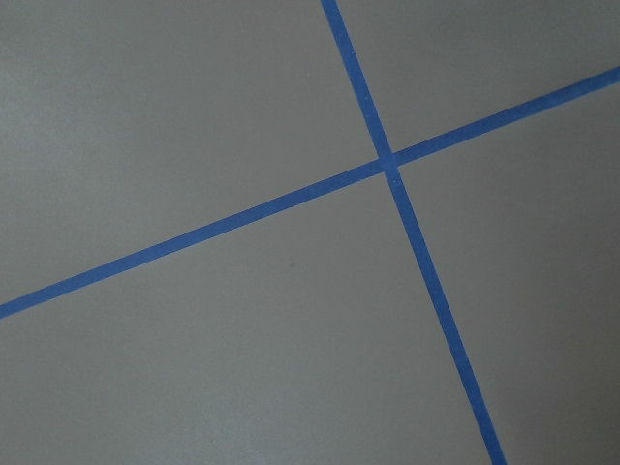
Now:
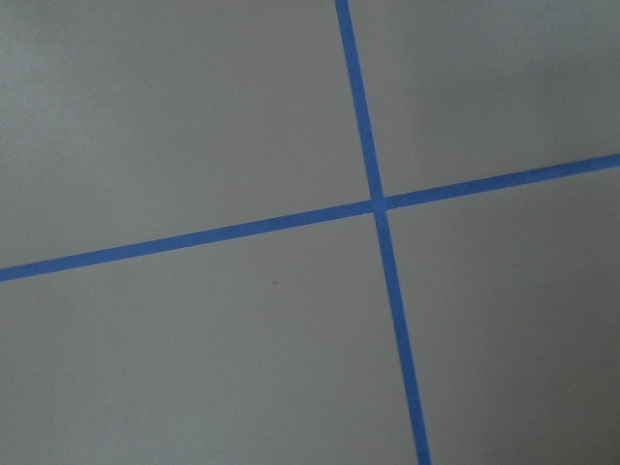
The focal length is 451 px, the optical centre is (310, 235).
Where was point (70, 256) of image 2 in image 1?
[79, 274]
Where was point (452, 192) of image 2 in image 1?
[466, 133]
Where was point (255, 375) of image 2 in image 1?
[289, 363]
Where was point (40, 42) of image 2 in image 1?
[3, 58]
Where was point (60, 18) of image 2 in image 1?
[18, 29]
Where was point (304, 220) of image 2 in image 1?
[311, 193]
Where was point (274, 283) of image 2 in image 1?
[292, 265]
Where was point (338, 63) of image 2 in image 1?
[317, 16]
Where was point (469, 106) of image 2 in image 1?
[469, 34]
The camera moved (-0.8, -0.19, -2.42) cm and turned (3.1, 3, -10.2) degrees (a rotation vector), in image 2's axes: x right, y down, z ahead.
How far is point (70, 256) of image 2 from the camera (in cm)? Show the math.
Match in image 1: (79, 274)
Lens distortion: small
Without the rotation = (79, 274) rotated by (-3.1, -3, 10.2) degrees = (42, 255)
Parallax in x = 42 - 70 = -28 px
Pixels from centre = 42 - 310 = -268 px
Depth = (focal length * move right - pixels from centre * move ahead) / parallax = (451 * (-0.8) - (-268) * (-2.42)) / (-28) = (-360.8 - 648.56) / (-28) = -1009.36 / (-28) = 36.0 cm
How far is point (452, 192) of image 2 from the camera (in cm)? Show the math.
Match in image 1: (466, 133)
Lens distortion: small
Without the rotation = (466, 133) rotated by (-3.1, -3, 10.2) degrees = (452, 186)
Parallax in y = 186 - 192 = -6 px, too small to triangulate
Depth ≈ 34.9 cm
